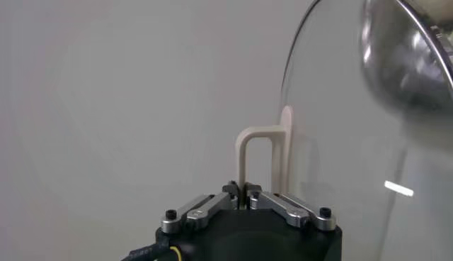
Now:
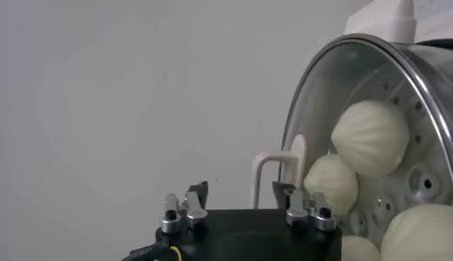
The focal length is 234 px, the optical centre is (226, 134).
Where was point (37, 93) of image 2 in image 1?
out of view
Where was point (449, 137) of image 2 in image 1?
moved
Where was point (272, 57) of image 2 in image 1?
out of view
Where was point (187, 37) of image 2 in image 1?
out of view
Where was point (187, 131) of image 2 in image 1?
out of view
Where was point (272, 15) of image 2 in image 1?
out of view
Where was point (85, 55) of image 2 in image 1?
out of view
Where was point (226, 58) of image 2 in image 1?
out of view
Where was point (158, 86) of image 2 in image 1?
out of view
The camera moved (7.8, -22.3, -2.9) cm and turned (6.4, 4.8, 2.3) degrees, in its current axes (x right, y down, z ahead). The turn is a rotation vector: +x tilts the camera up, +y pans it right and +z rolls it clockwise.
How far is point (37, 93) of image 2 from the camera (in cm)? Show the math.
Same point in image 1: out of view, so can't triangulate
Depth ≈ 50.8 cm
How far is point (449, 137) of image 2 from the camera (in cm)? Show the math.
Same point in image 1: it moved, so can't triangulate
Depth ≈ 9.9 cm
